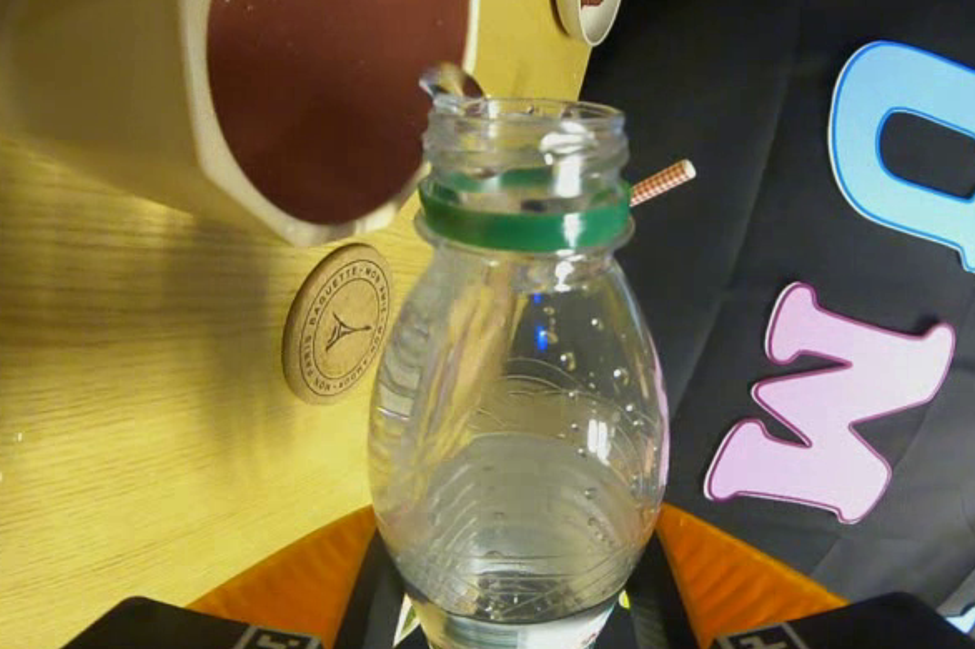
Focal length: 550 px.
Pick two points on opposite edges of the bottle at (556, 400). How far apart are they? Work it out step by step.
True size: about 5.5 cm
Edge pixels: (378, 378), (666, 415)
Size in pixels = sqrt((666 - 378)^2 + (415 - 378)^2) = 290 px
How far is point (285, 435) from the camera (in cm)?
23.6
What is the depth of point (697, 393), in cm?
64.8
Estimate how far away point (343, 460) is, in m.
0.29
